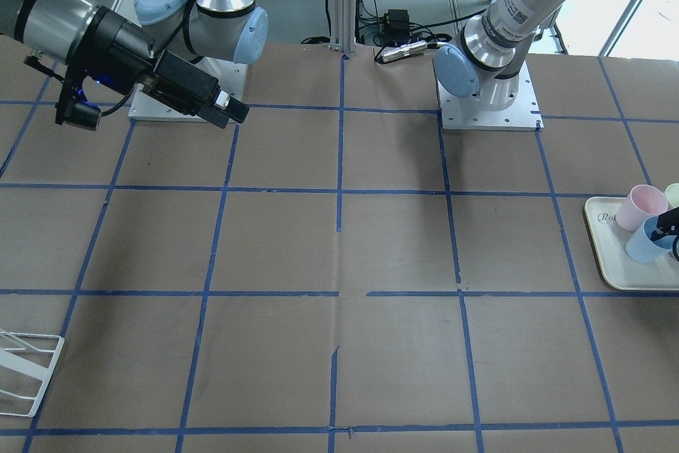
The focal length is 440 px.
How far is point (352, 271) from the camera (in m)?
0.875
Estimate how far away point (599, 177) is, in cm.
103.1
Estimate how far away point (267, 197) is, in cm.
95.4
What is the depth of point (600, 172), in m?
1.035
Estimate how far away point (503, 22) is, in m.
0.778
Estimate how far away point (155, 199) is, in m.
0.939
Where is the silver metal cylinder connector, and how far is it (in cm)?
(416, 48), 119.6 cm
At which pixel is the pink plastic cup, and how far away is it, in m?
(643, 202), 0.934 m
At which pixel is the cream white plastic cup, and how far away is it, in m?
(676, 195), 0.937 m
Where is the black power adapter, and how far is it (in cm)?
(398, 19), 227.5 cm
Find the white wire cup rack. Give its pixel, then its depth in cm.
(37, 353), 77.0 cm
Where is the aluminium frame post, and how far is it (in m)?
(342, 8), 1.088 m
